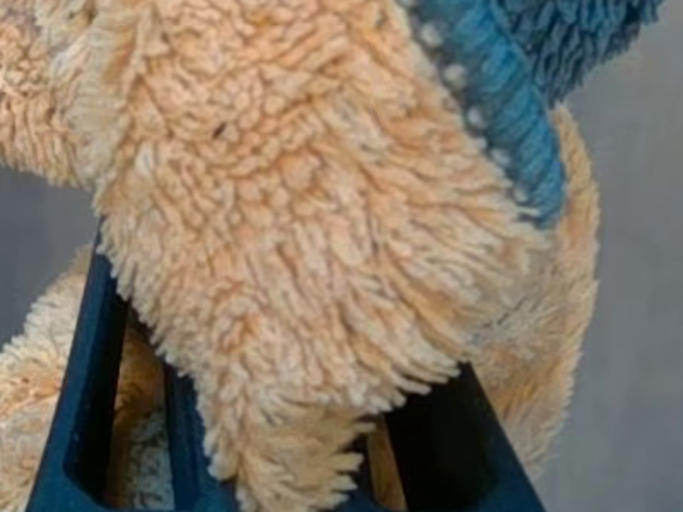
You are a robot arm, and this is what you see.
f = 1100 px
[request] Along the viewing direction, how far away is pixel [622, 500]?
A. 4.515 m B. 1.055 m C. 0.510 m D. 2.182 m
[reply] C
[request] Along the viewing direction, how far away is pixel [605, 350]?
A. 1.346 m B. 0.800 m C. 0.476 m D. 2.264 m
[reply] C
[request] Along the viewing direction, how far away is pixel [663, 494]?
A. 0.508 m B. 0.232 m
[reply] A
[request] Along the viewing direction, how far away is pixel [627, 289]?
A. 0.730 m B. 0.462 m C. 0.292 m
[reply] B
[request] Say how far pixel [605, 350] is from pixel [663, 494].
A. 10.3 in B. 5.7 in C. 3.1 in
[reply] C
